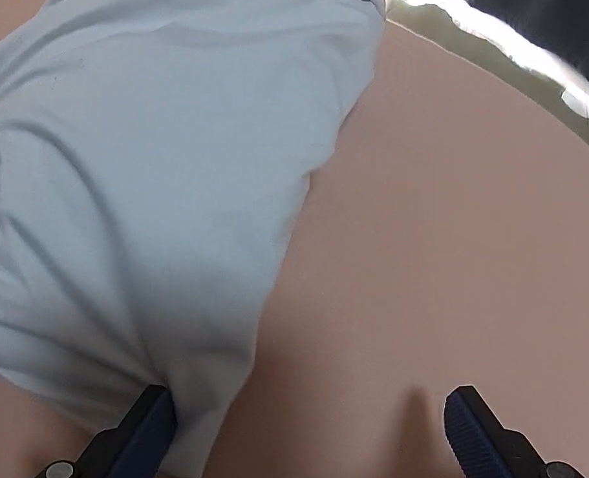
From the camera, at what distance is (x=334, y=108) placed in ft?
0.448

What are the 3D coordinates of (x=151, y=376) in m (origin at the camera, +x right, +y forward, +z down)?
(-0.042, 0.106, 0.039)

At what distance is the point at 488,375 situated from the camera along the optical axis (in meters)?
0.133

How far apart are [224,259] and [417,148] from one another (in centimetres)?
11.5

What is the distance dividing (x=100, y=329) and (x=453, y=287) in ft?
0.416

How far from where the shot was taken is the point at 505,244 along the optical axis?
0.162 metres

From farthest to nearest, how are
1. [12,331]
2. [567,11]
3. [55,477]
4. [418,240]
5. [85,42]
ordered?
[567,11]
[418,240]
[85,42]
[12,331]
[55,477]

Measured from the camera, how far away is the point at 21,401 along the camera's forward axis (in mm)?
109

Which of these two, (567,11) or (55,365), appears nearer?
(55,365)

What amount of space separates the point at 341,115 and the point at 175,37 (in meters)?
0.066

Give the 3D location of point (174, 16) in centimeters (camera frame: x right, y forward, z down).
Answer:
(-4.6, 13.1, -8.6)

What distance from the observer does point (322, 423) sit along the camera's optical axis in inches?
4.71

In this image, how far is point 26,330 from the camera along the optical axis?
0.094 metres

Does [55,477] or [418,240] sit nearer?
[55,477]

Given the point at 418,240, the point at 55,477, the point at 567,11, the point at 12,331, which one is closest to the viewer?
the point at 55,477

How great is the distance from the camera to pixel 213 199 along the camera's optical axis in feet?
0.363

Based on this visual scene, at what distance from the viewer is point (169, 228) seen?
0.105 m

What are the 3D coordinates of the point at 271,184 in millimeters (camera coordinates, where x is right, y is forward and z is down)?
(-7, 119, -16)

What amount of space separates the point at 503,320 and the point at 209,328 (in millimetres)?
115

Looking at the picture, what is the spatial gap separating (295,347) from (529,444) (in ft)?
0.264

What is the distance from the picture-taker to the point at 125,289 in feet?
0.334

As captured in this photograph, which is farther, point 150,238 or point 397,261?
point 397,261

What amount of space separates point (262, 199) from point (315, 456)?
0.270 feet
